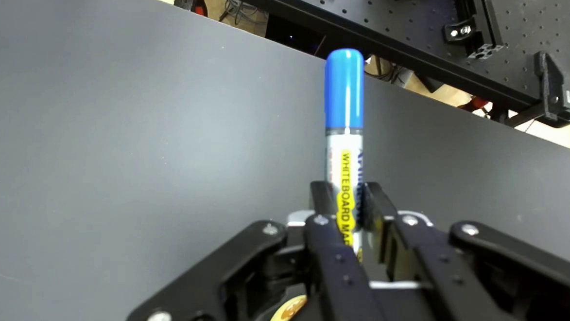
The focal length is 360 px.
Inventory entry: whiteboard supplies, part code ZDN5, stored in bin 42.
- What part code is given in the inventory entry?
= The part code is ZDN5.
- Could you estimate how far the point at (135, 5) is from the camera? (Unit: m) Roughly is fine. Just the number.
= 0.38
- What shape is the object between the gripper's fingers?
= A long, slim cylinder.
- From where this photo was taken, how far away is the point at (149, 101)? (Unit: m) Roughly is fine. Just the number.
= 0.36
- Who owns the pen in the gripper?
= Can't tell from the photo.
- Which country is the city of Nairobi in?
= Nairobi is in Kenya.
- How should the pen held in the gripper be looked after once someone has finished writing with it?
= Push the cap back on firmly so the tip doesn't dry out.
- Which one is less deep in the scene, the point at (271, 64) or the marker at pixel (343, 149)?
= marker at pixel (343, 149)
